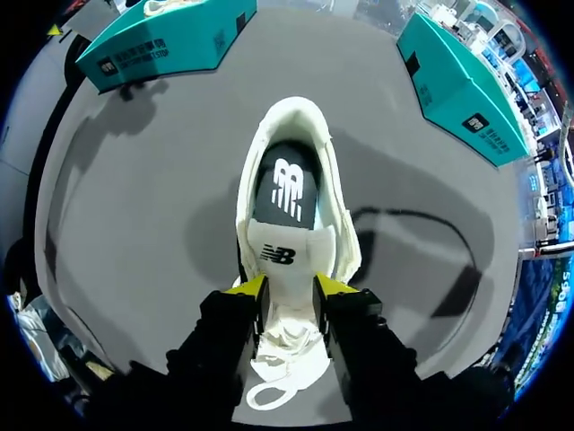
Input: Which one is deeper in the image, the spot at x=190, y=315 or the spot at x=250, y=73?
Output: the spot at x=250, y=73
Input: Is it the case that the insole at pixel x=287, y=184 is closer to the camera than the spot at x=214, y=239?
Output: yes
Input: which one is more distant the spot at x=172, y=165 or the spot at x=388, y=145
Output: the spot at x=388, y=145
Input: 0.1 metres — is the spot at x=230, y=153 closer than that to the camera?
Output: no
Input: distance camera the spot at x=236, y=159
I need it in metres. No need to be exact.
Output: around 0.23 metres
